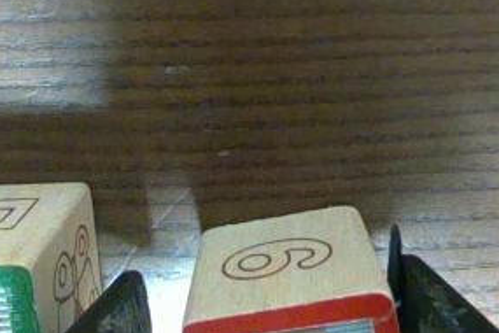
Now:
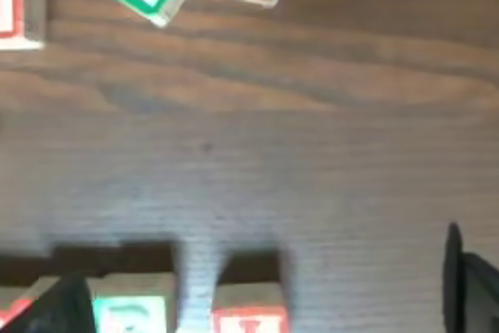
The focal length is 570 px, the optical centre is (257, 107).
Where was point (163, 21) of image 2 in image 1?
out of view
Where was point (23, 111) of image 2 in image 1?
out of view
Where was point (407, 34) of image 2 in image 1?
out of view
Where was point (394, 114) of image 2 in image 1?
out of view
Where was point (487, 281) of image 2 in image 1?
on the gripper
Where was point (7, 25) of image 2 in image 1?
out of view
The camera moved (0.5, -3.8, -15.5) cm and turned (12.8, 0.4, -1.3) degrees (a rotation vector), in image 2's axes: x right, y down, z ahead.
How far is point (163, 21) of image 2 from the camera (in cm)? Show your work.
Same point in image 1: out of view, so can't triangulate
Depth: about 24.4 cm
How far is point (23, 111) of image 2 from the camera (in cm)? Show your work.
Same point in image 1: out of view, so can't triangulate
Depth: about 25.2 cm
